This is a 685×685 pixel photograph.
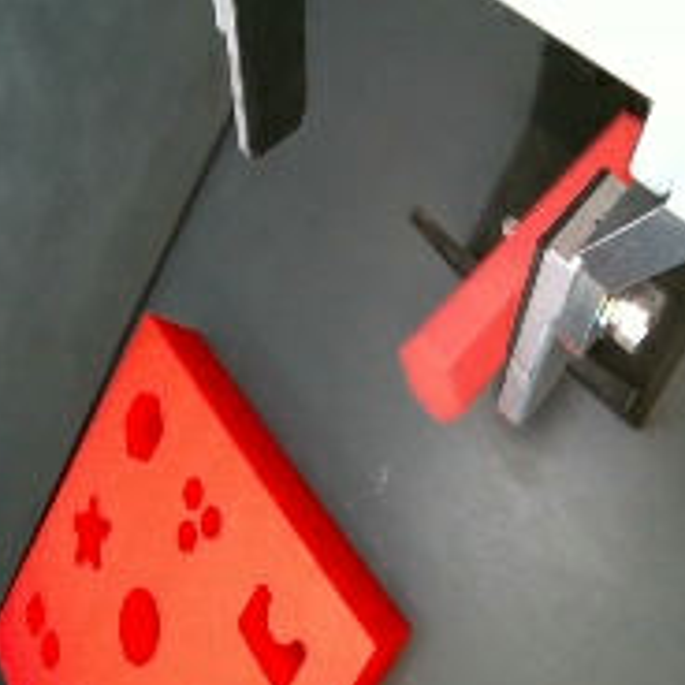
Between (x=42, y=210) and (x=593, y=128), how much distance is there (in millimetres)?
383

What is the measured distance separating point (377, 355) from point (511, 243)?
5.29 inches

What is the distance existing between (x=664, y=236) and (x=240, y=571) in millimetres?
290

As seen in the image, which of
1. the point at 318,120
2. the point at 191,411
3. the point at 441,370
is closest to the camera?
the point at 441,370

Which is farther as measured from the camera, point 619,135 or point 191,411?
point 191,411

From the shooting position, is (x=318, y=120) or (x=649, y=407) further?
(x=318, y=120)

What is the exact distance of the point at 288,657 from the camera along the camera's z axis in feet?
1.11

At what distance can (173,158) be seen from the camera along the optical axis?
0.45m

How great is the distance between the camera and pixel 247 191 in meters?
0.44

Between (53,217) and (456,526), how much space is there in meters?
0.34

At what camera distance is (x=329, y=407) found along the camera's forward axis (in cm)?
38.1

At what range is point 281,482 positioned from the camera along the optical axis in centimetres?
35.4

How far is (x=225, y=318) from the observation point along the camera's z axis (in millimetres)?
434

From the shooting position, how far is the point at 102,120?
1.424 feet

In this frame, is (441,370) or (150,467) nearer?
(441,370)

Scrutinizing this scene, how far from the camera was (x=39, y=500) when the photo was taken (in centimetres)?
49.4

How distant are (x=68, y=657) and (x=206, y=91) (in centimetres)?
31.9

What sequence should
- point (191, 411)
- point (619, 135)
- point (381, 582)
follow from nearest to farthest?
point (619, 135) < point (381, 582) < point (191, 411)

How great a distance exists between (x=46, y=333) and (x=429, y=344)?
1.171 feet

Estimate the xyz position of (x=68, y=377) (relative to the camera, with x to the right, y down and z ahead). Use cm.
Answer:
(-22.3, 2.2, 47.5)

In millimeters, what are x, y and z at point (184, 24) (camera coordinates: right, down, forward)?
(-116, -175, 429)

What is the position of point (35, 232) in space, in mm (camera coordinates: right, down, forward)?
(-233, -63, 443)

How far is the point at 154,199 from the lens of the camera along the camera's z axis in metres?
0.45
